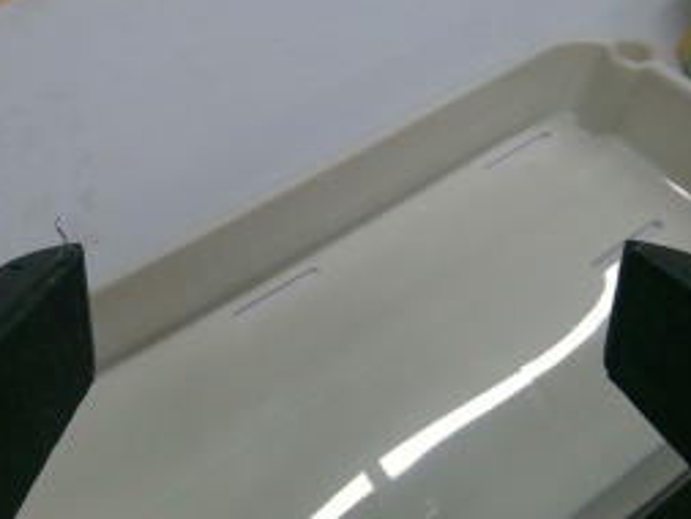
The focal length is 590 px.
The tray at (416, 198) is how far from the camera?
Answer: 23.5 centimetres
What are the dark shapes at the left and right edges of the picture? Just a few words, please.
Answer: The gripper's two fingers
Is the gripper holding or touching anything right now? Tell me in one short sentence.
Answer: The gripper doesn't appear to be holding anything.
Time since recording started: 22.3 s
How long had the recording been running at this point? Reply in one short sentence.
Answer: The recording had been running for 22.3 s.
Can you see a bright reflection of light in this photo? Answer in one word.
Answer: Yes
